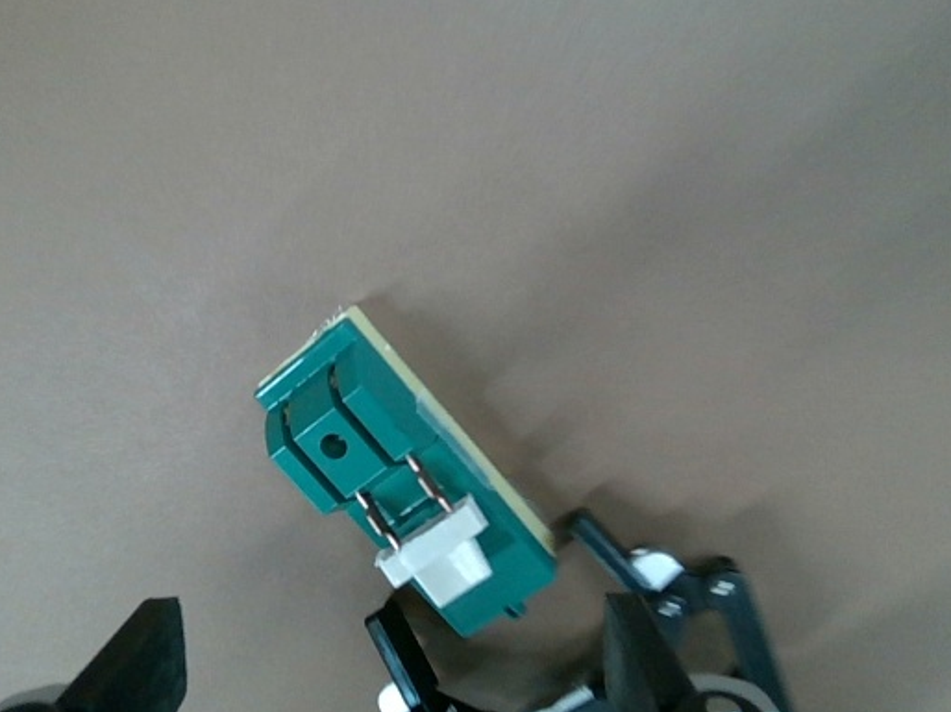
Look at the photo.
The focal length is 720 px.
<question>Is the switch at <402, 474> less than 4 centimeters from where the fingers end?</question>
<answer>no</answer>
